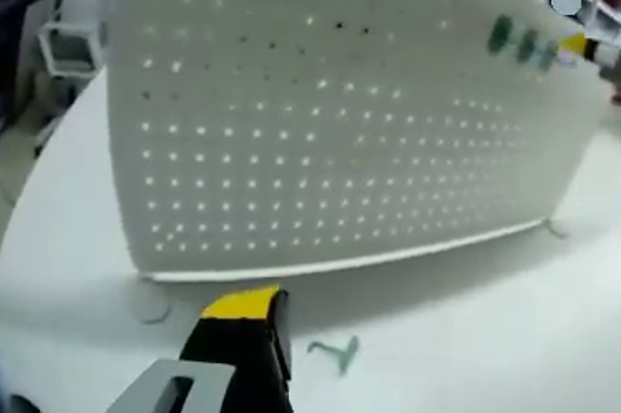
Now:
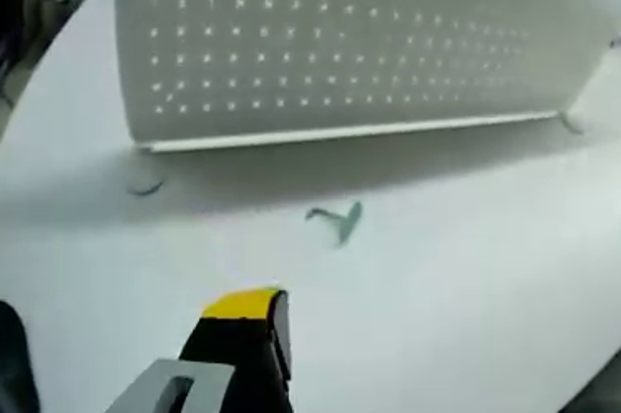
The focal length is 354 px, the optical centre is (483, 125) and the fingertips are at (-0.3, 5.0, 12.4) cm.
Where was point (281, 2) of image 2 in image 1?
[268, 132]
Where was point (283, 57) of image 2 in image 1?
[273, 183]
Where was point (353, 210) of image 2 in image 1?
[351, 343]
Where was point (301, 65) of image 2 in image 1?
[292, 191]
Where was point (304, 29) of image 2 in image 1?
[293, 157]
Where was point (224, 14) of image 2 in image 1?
[214, 141]
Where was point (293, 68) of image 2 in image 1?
[284, 195]
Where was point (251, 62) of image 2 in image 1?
[243, 188]
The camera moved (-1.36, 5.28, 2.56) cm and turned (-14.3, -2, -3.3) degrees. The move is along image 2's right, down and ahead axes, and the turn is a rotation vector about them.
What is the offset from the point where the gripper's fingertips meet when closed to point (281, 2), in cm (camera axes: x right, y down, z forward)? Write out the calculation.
In image 1: (268, 132)
Lens distortion: too large to triangulate
Depth ≈ 24.8 cm
Right of the camera ≈ -16.9 cm
Down from the camera ≈ -10.3 cm
Offset = (right, down, depth) − fingertips = (-16.9, -10.3, 24.8) − (-0.3, 5.0, 12.4) = (-16.6, -15.3, 12.4) cm
Between the fingers? no
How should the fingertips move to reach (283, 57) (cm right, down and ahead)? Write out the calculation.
In image 1: (273, 183)
Lens distortion: too large to triangulate
Depth ≈ 28.2 cm
Right of the camera ≈ -18.3 cm
Down from the camera ≈ -6.2 cm
Offset = (right, down, depth) − fingertips = (-18.3, -6.2, 28.2) − (-0.3, 5.0, 12.4) = (-18.0, -11.2, 15.8) cm
Between the fingers? no
